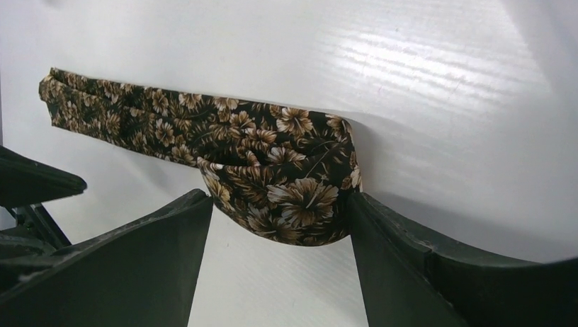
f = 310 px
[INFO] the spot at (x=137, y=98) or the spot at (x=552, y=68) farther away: spot at (x=137, y=98)
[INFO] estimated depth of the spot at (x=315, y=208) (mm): 138
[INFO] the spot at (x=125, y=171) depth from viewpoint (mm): 320
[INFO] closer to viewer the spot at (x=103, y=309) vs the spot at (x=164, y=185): spot at (x=103, y=309)
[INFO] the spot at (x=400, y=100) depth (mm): 149
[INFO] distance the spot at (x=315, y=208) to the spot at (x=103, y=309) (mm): 92
